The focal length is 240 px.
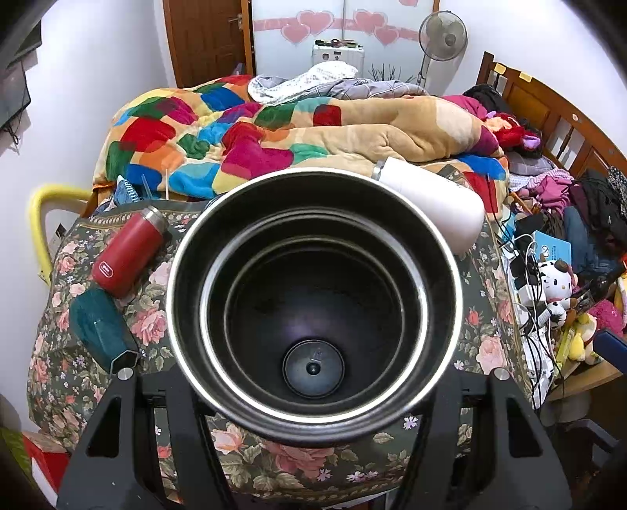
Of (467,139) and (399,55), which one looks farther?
(399,55)

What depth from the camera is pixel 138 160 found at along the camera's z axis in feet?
1.512

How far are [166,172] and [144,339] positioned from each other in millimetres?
425

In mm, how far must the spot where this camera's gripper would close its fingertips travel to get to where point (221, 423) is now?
164

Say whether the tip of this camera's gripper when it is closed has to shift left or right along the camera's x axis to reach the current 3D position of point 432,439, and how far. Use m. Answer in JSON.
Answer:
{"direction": "right", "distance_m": 0.030}

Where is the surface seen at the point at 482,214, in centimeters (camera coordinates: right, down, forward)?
(18.8, -4.4, 22.0)

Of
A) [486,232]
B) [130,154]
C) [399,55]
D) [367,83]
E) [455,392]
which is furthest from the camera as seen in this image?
[399,55]

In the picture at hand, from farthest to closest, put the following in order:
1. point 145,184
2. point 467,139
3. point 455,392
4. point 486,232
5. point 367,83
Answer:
1. point 367,83
2. point 467,139
3. point 145,184
4. point 486,232
5. point 455,392

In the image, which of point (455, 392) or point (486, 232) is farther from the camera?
point (486, 232)

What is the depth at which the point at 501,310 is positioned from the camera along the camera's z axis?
30.0 centimetres

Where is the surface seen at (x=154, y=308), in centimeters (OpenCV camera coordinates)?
(-19.4, 6.8, 24.1)

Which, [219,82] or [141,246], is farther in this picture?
[219,82]

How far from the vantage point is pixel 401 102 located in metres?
0.521

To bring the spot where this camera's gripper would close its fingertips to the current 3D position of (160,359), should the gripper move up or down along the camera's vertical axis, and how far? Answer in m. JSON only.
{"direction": "down", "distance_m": 0.083}

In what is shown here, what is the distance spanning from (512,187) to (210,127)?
1.136 meters

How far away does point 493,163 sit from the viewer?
1.695 ft

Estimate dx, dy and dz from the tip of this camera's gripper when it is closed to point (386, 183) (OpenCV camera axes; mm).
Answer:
(76, -108, 109)

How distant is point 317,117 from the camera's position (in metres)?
0.615

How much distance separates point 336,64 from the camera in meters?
0.768

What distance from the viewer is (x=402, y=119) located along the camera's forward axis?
1.754 feet

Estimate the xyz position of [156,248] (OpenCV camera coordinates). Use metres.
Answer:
(-0.209, -0.005, 0.270)

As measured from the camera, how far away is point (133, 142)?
0.470m

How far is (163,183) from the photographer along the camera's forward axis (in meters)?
0.465

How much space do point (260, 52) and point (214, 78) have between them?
0.836m

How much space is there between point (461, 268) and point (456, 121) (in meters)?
0.475

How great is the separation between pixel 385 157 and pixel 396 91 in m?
0.282

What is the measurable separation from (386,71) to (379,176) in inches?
78.96
